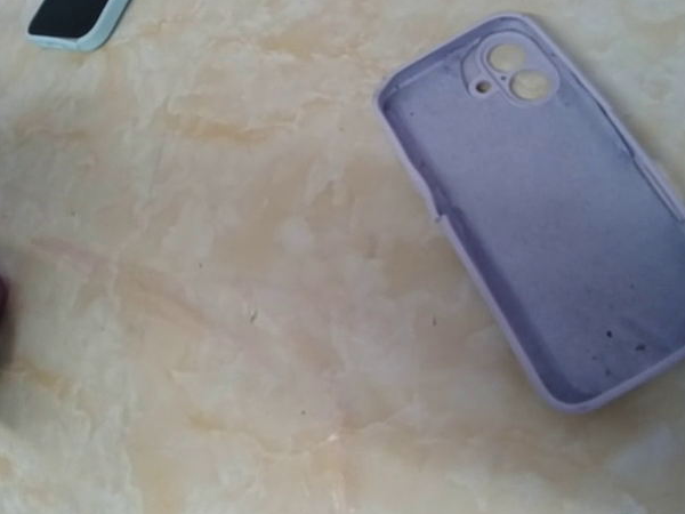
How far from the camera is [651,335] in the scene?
0.596 ft

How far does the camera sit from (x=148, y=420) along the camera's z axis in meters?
0.235

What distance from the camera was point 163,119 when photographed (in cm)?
28.4

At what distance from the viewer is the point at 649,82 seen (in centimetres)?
20.9

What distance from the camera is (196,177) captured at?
26.5cm

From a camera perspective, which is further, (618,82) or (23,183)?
(23,183)

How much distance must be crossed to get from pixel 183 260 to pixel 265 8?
0.450 ft

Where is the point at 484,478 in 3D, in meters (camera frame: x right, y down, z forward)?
(0.048, 0.075, 0.187)

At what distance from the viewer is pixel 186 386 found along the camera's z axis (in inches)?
9.21

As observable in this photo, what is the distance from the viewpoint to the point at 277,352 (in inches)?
8.87

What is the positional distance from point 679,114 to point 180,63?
238 mm

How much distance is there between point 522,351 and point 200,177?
0.162 m

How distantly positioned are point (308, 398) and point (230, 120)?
135mm

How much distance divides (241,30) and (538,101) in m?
0.155

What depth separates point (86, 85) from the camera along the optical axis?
31.5cm

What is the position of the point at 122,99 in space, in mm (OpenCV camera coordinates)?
(-119, -85, 300)

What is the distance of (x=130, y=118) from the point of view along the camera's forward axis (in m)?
0.293

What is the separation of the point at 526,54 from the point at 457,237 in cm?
8.8

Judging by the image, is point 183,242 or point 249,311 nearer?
point 249,311

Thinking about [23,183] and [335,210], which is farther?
[23,183]

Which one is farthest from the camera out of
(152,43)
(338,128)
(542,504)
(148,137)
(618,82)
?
(152,43)

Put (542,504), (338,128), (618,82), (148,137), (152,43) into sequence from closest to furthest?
1. (542,504)
2. (618,82)
3. (338,128)
4. (148,137)
5. (152,43)

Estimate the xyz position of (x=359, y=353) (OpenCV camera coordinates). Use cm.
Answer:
(0.6, 3.6, 21.5)
